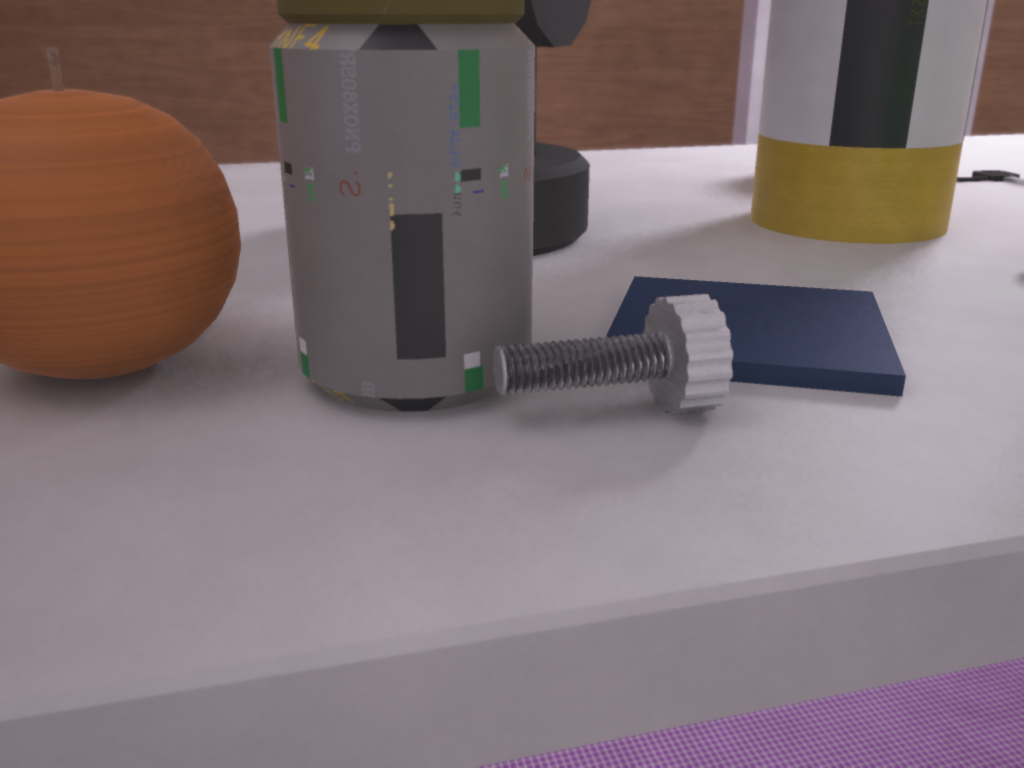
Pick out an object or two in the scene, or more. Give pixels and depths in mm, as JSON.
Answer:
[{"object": "key", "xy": [999, 176], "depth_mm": 541}, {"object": "bolt", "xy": [663, 355], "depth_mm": 220}]

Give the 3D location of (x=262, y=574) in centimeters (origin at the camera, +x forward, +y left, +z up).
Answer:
(16.4, 4.4, -3.4)

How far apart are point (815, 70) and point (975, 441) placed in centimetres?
22.3

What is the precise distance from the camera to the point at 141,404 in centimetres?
23.5

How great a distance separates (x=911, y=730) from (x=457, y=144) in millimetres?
1341

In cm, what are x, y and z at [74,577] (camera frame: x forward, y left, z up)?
(16.3, 7.7, -3.4)

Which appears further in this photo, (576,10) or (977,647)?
(576,10)

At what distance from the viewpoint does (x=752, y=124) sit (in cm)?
141.4

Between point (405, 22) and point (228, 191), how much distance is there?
0.080 metres

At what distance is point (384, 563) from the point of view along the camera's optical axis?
16.7cm

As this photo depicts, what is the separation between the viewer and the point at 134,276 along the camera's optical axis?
0.219m

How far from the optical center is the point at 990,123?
232.1 centimetres

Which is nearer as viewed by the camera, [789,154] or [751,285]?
[751,285]

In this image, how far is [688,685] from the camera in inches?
6.51

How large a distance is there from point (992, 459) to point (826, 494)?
45 millimetres

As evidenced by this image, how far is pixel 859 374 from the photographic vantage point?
240 millimetres

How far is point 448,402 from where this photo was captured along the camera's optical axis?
0.229 meters

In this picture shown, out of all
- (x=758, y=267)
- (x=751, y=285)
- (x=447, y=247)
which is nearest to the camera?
(x=447, y=247)
